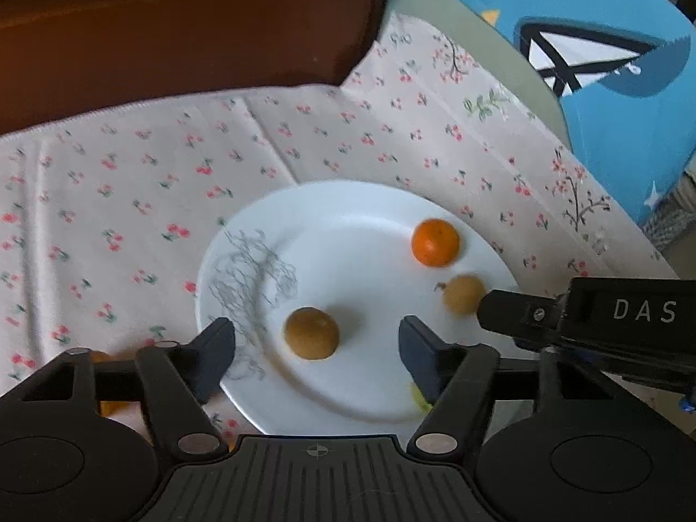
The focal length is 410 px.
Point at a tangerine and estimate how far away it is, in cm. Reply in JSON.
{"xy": [434, 242], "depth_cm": 25.7}
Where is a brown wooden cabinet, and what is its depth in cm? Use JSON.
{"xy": [144, 31], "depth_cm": 29.3}
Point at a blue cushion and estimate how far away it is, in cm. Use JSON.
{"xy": [617, 80], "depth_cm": 20.7}
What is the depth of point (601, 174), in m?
0.236
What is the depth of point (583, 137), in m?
0.240
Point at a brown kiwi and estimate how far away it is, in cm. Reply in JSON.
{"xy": [311, 333], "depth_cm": 20.0}
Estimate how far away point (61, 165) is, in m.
0.272
